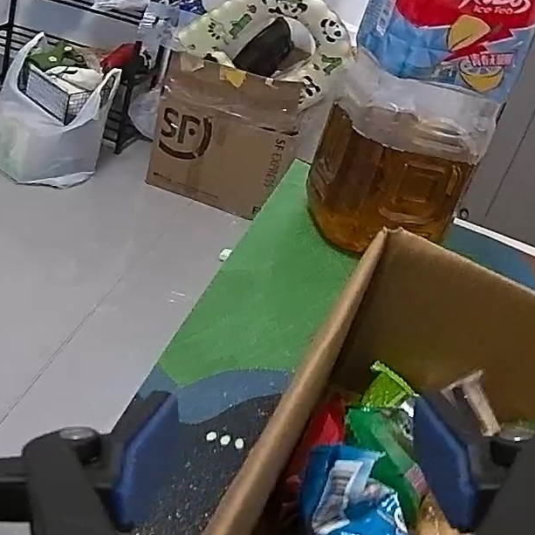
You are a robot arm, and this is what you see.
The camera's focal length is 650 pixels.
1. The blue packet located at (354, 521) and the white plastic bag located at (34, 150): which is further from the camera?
white plastic bag
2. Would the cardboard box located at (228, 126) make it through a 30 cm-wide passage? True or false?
false
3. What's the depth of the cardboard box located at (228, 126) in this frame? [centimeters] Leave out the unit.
171
